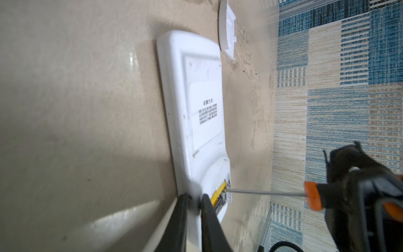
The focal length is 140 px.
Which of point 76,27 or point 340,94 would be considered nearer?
point 76,27

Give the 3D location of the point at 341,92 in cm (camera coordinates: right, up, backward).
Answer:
(48.7, 8.9, -46.1)

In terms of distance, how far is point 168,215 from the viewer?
0.10m

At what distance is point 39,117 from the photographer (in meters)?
0.05

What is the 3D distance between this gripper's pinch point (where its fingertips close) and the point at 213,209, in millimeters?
20

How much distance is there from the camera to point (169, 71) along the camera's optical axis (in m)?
0.08

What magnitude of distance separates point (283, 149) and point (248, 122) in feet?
1.33

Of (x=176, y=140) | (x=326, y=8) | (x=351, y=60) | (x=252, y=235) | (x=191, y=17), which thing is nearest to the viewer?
(x=176, y=140)

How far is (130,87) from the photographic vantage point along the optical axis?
7.1 cm

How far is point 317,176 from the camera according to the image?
48.4cm

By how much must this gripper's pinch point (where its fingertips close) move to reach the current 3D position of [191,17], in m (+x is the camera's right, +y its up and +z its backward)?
(0.000, 0.126, -0.015)

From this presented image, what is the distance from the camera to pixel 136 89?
0.07 m

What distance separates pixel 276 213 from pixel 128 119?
68.6 cm

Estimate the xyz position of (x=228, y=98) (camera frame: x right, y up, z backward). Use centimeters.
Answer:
(4.3, 2.7, -17.2)

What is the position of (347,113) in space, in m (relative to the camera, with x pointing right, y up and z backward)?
(0.495, 0.024, -0.450)

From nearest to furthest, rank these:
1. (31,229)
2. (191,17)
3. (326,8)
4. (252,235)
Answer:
1. (31,229)
2. (191,17)
3. (252,235)
4. (326,8)

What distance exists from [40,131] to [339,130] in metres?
0.67

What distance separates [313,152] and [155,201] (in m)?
0.61

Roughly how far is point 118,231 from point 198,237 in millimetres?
55

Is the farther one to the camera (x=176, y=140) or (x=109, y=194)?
(x=176, y=140)

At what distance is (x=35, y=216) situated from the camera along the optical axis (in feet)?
0.15

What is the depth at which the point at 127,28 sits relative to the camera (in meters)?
0.07

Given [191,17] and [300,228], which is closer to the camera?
[191,17]

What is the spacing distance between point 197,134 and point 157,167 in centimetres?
3.1

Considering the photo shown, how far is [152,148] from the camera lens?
0.276 feet

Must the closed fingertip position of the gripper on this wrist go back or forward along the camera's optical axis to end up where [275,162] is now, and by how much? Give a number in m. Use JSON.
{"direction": "forward", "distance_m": 0.465}

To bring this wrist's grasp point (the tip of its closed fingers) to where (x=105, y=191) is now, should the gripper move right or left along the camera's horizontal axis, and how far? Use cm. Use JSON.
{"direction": "left", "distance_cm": 3.9}
